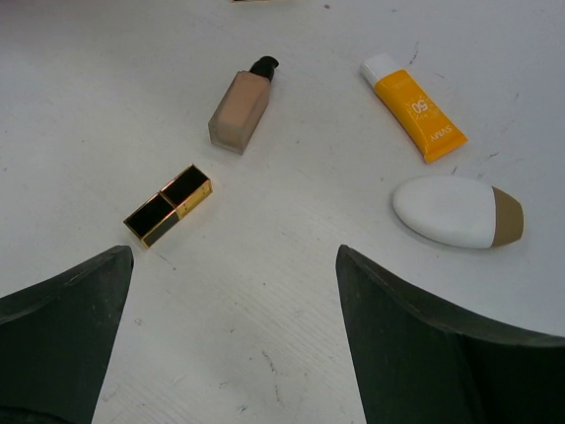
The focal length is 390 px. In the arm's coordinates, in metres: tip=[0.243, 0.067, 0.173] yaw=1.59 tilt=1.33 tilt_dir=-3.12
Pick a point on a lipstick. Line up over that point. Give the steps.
Lipstick: at (167, 204)
Where the gripper would land: (239, 324)
Error right in the image ≈ -0.059 m
Error up in the image ≈ 0.089 m
Image right, in the arm's axes = (cos(yaw), sin(yaw)) = (cos(1.59), sin(1.59)) = (-0.019, 1.000)
Image up, in the arm's axes = (-sin(yaw), cos(yaw)) = (-1.000, -0.019)
Move = error right × image right + error up × image up = -0.059 × (-0.019, 1.000) + 0.089 × (-1.000, -0.019) = (-0.088, -0.061) m
Goal = tip + move = (0.243, 0.067) + (-0.088, -0.061) = (0.155, 0.006) m
Distance to move = √((-0.088)² + (-0.061)²) = 0.107 m
Lined up before moving (within 0.02 m)? 0.107 ≥ 0.02, so no
